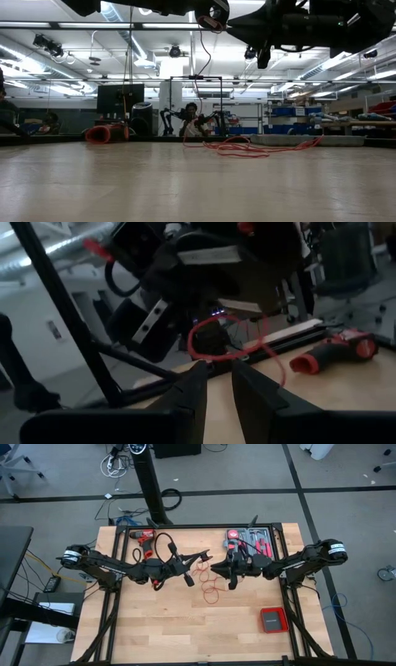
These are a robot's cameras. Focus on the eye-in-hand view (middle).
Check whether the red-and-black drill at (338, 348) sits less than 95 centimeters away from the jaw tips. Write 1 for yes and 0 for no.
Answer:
1
